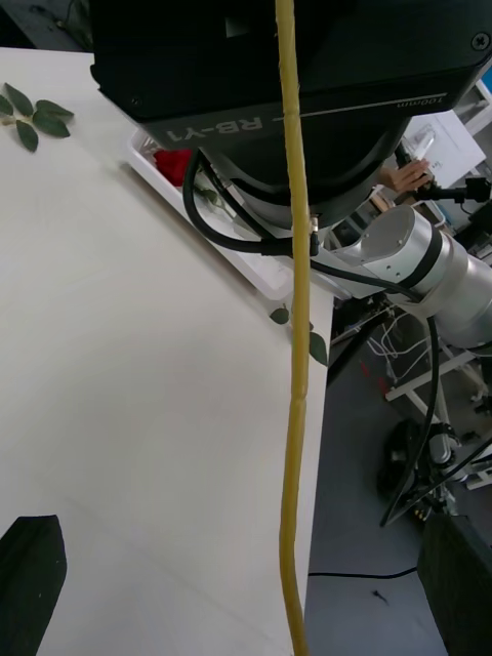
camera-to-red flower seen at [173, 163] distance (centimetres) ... 67.2
